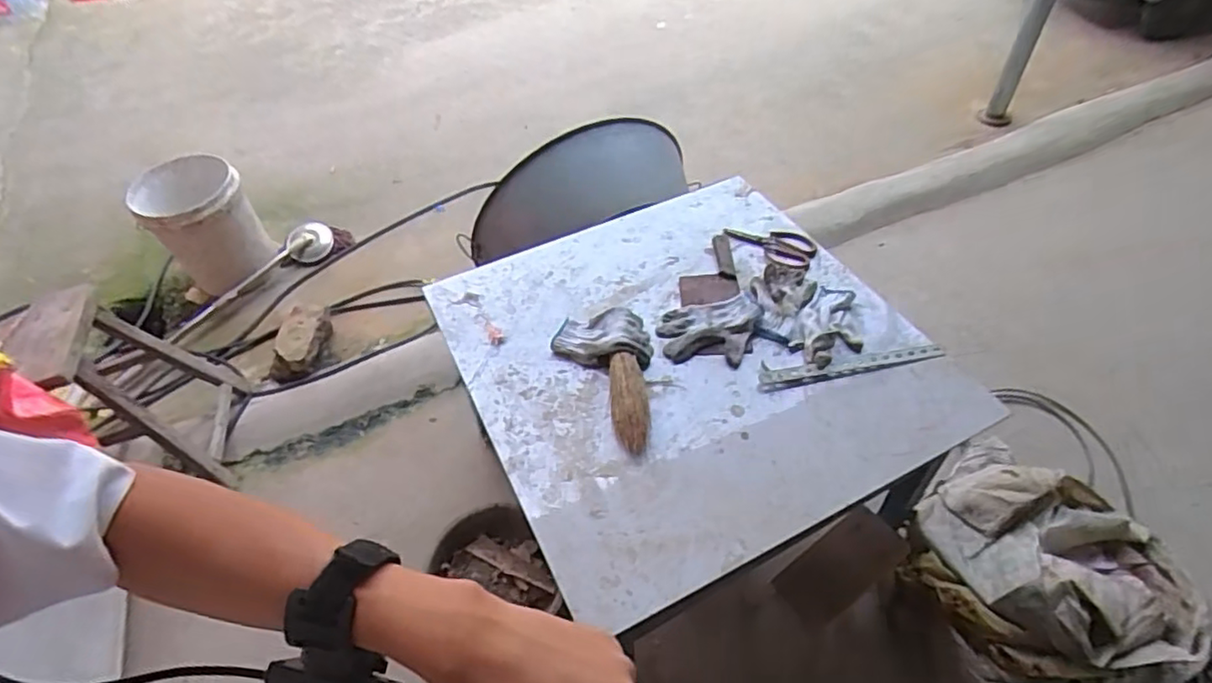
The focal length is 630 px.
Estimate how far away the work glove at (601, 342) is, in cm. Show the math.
Opposite edges: (550, 345), (653, 348)
True size ≈ 19.3 cm
Size in the image = √((653 − 550)² + (348 − 345)²) = 103 px
Distance from the camera = focal length × true size / size in the image = 630 × 19.3 / 103 = 118.0 cm
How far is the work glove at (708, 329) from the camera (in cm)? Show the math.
Opposite edges: (656, 335), (761, 309)
True size ≈ 20.4 cm
Size in the image = √((761 − 656)² + (335 − 309)²) = 108 px
Distance from the camera = focal length × true size / size in the image = 630 × 20.4 / 108 = 119.0 cm
